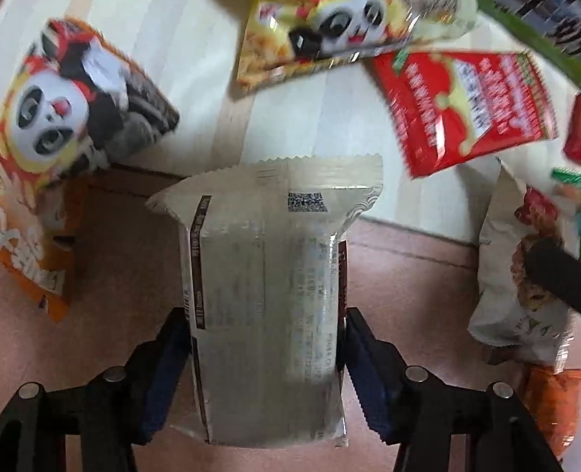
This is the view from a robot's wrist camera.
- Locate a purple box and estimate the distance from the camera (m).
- Purple box not visible
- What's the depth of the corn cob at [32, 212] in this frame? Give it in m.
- Not in view
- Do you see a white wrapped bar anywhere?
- Yes
